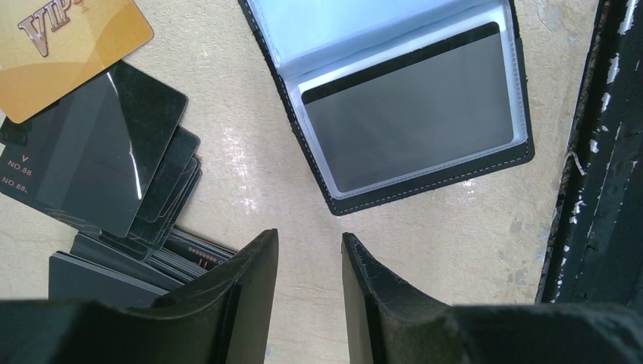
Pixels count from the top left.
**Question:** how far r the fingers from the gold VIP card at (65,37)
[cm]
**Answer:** 14.4 cm

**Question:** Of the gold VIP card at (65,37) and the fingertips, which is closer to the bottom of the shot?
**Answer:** the fingertips

